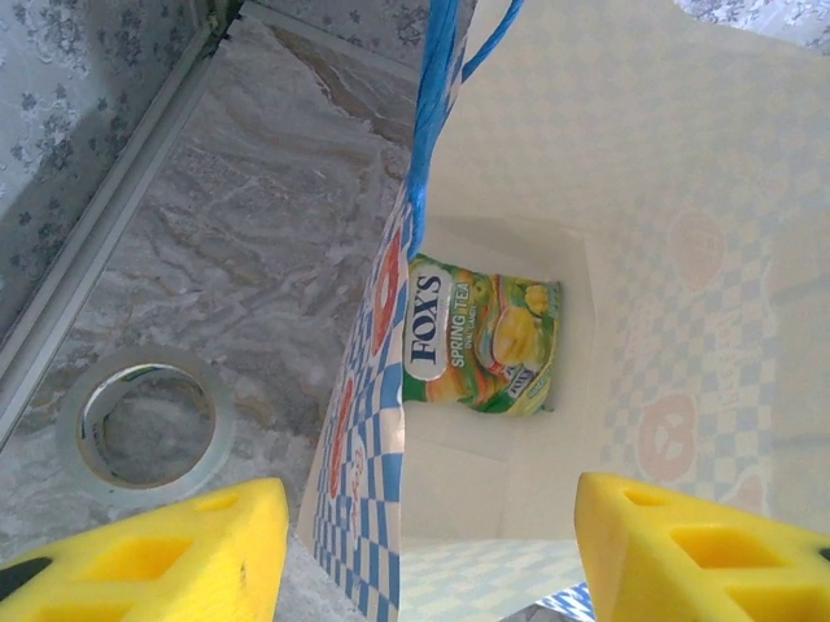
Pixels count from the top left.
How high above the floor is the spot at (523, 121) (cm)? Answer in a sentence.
Relative to the floor, the height of the spot at (523, 121) is 17.1 cm.

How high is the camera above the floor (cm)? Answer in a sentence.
The lens's height over the floor is 40.7 cm.

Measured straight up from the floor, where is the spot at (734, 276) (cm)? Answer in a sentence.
Relative to the floor, the height of the spot at (734, 276) is 20.0 cm.

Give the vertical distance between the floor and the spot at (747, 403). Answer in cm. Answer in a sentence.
Measured up from the floor, the spot at (747, 403) is at 20.8 cm.

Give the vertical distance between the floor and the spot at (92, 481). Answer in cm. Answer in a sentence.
Measured up from the floor, the spot at (92, 481) is at 4.8 cm.

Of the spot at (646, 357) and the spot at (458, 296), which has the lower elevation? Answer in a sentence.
Of the spot at (646, 357) and the spot at (458, 296), the spot at (458, 296) is lower.

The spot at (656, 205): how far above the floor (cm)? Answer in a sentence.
The spot at (656, 205) is 15.0 cm above the floor.

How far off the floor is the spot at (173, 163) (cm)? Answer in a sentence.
The spot at (173, 163) is 0.0 cm above the floor.

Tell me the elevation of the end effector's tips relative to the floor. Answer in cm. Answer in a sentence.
The tool tip's height over the floor is 31.1 cm.

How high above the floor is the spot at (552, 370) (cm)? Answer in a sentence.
Measured up from the floor, the spot at (552, 370) is at 2.7 cm.

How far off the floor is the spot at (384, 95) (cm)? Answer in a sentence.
Measured up from the floor, the spot at (384, 95) is at 0.0 cm.

